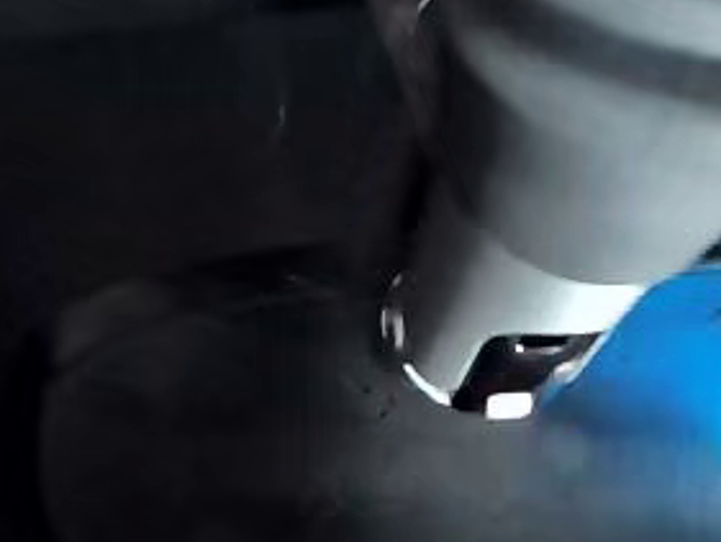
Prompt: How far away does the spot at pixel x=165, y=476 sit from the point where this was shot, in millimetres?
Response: 159 mm

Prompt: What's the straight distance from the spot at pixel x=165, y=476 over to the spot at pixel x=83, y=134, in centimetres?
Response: 7 cm

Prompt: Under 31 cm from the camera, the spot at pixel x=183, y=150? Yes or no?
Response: yes

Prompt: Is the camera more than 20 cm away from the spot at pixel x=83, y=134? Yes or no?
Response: no

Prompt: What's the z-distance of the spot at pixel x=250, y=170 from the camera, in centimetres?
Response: 14 cm

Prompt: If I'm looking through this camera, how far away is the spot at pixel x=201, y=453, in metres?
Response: 0.16 m

